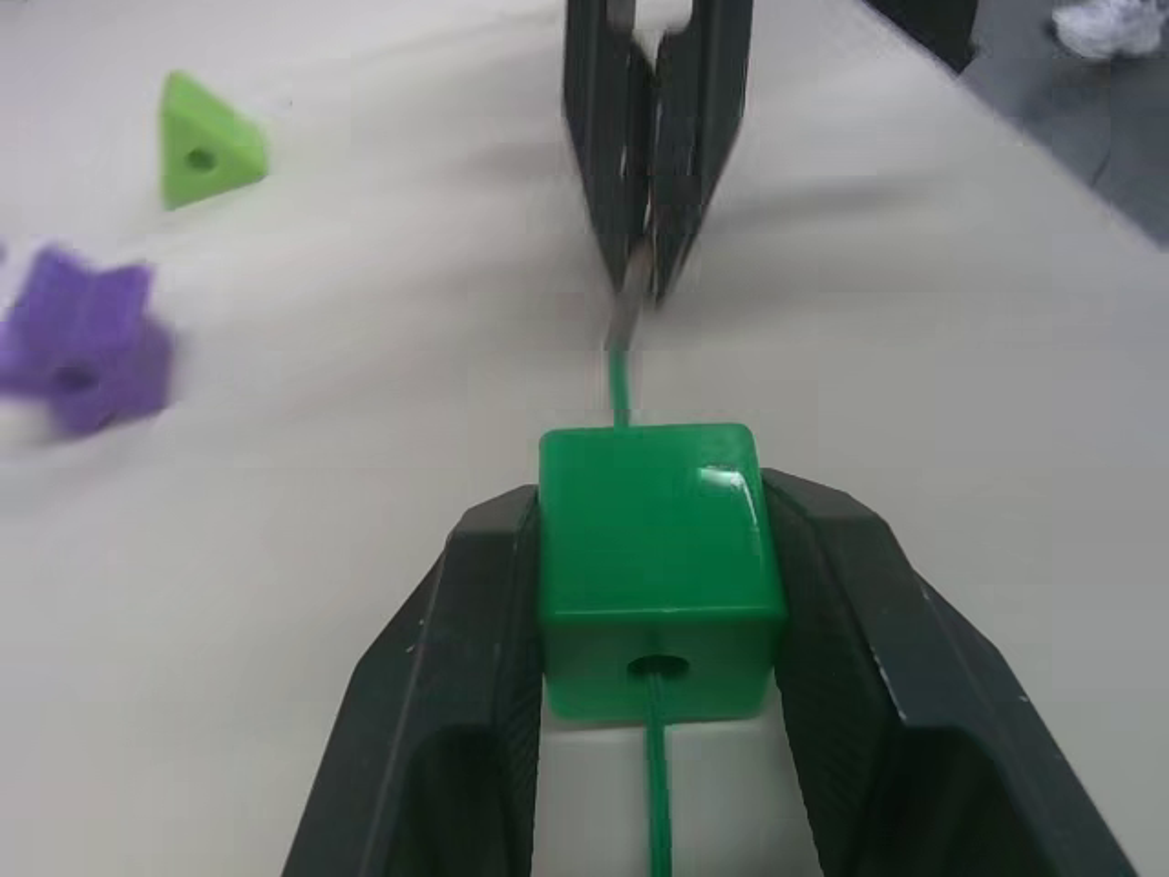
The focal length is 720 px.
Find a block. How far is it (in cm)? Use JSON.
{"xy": [660, 576], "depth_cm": 8.0}
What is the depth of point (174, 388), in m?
0.17
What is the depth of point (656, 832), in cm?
8.8
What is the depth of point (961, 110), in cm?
19.0
